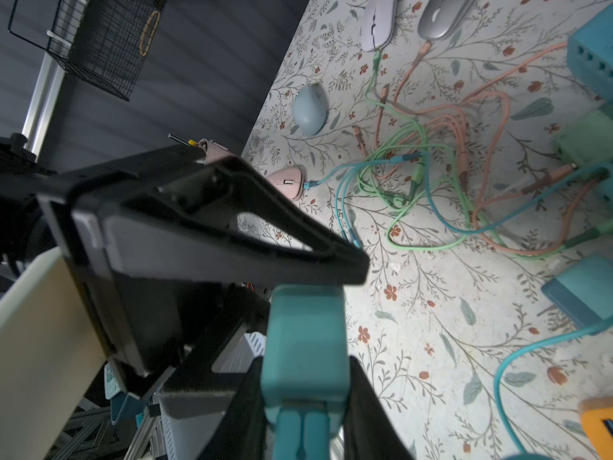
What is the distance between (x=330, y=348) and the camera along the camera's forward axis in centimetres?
8.1

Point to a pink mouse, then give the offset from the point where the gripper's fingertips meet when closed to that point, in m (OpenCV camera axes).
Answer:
(288, 182), offset (-0.035, -0.131, 0.376)

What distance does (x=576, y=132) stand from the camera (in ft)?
0.689

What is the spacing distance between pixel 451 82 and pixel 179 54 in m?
0.561

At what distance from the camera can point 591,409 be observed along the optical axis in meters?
0.182

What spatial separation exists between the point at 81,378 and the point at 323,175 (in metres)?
0.402

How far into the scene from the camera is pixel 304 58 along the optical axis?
1.886 feet

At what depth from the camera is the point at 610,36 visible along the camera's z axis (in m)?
0.191

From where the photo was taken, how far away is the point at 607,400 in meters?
0.188

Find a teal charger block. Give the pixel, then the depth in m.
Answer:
(304, 338), 0.084 m

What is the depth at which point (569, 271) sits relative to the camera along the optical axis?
0.202m

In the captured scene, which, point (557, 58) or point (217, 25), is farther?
point (217, 25)

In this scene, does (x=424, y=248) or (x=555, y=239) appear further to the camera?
(x=424, y=248)

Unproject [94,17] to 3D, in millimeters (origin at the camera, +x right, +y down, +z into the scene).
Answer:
(-390, -366, 471)

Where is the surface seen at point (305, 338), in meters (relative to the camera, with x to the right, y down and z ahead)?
(0.000, 0.033, 0.084)

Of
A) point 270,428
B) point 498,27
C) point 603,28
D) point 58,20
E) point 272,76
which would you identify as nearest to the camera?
point 270,428

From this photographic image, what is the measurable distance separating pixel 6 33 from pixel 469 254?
773 millimetres

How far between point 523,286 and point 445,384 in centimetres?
11.7

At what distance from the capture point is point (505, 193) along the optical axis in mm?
262
